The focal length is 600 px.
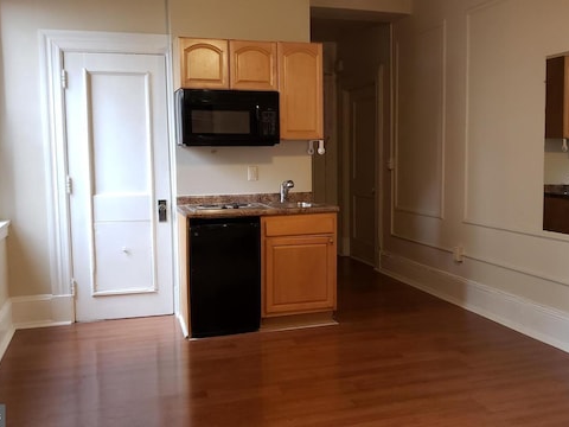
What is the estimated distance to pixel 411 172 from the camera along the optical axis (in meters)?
5.71

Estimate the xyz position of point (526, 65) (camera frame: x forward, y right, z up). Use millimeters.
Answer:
(4110, 1684, 1025)

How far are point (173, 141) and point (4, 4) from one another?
1.49 m

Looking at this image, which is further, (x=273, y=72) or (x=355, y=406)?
(x=273, y=72)

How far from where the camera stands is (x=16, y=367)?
3659 millimetres

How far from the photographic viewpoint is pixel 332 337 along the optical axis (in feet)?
13.5

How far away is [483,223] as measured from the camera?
465 centimetres

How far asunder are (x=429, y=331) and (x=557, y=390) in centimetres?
117

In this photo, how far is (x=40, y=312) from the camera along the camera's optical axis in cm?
458

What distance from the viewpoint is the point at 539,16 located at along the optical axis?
13.0 ft

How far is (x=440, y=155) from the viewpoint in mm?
5191

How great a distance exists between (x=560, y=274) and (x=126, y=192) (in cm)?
316

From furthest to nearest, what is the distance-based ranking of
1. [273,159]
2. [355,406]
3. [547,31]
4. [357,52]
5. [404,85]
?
[357,52]
[404,85]
[273,159]
[547,31]
[355,406]

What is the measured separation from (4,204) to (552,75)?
3911 mm

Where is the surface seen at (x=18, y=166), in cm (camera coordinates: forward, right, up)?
(446, -192, 34)

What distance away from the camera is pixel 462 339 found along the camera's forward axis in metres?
4.01

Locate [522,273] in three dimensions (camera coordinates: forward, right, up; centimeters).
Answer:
(420, 169, -43)

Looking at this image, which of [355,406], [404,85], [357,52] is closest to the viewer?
[355,406]

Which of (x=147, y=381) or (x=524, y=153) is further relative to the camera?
(x=524, y=153)

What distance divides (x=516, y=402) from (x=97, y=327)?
295cm

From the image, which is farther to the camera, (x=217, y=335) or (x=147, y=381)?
(x=217, y=335)

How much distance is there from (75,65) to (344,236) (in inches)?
158

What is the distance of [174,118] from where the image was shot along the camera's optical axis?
177 inches
